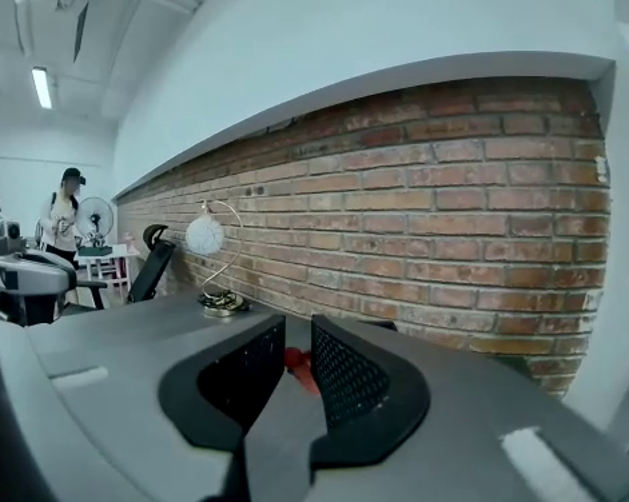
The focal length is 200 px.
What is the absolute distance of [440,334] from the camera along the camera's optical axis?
47.3 centimetres

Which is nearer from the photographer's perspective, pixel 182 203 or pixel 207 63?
pixel 207 63

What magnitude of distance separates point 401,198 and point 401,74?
296mm

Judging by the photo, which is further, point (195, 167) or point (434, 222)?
point (195, 167)

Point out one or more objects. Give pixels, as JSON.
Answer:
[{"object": "red pen", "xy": [298, 366]}]

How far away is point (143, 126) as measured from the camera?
4.117ft

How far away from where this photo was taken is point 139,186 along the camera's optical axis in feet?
5.81

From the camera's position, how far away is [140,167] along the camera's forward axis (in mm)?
1279

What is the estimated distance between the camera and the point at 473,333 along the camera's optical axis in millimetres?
428

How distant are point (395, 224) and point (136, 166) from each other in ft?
7.16

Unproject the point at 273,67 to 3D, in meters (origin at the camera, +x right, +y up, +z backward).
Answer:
(-0.122, 0.561, -0.455)

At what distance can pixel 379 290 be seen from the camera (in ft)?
1.79

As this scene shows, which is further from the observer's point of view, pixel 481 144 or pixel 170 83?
pixel 170 83

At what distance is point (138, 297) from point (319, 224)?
46.13 inches

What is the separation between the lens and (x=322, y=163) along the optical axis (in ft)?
1.89

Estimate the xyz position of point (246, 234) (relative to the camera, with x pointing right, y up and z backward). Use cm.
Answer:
(-28.1, 6.5, -79.8)

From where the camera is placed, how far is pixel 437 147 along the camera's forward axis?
0.41 m

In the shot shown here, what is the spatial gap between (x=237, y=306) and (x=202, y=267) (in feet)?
1.62
